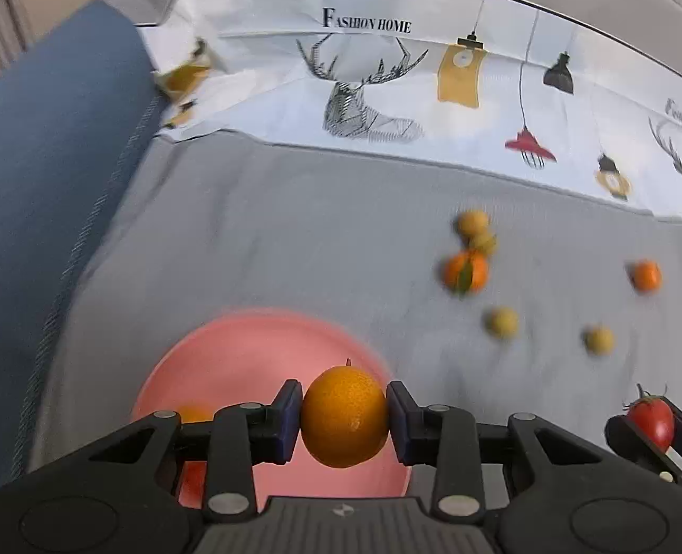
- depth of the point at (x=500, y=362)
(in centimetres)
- 31.1 centimetres.
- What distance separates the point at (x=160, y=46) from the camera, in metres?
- 0.380 metres.
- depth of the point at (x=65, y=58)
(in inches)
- 11.5 inches.
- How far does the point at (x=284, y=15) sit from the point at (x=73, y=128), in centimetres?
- 31.6 centimetres.
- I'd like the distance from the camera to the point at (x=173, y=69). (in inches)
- 15.9 inches.
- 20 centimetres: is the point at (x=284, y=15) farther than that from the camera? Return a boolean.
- True
